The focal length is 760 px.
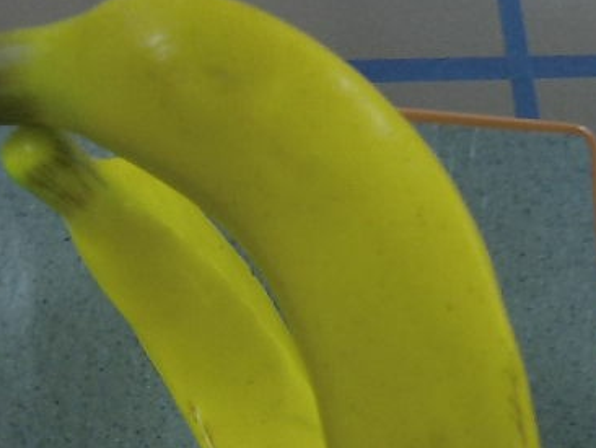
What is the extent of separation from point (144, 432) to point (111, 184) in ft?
0.25

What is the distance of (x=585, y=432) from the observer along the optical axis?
220mm

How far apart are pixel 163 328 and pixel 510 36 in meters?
0.21

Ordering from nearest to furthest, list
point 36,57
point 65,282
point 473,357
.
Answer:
point 473,357 < point 36,57 < point 65,282

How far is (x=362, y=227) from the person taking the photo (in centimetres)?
10.2

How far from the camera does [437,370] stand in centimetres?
9.9

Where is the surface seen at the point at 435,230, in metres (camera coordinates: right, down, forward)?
(0.019, 0.001, 0.103)

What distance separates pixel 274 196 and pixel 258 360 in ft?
0.24

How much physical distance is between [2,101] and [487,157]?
15.1cm

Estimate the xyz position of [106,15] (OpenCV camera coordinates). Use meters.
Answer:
(-0.029, -0.032, 0.120)

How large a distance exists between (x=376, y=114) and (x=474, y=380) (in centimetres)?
4.0

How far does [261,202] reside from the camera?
10.8cm

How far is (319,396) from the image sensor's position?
0.11 meters

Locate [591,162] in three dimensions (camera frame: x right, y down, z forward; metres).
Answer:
(0.093, -0.020, 0.230)

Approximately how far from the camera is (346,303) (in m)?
0.10

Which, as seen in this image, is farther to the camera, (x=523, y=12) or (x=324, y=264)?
(x=523, y=12)

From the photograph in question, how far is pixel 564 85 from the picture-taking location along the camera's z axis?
309 mm

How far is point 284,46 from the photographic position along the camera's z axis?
0.11 metres

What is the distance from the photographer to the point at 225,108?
0.11 m

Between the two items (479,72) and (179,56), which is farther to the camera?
(479,72)

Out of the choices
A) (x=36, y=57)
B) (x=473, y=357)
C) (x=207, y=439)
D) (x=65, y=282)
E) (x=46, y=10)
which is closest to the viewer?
(x=473, y=357)

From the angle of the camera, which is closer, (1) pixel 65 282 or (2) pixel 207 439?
(2) pixel 207 439

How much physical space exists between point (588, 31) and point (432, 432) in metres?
0.27
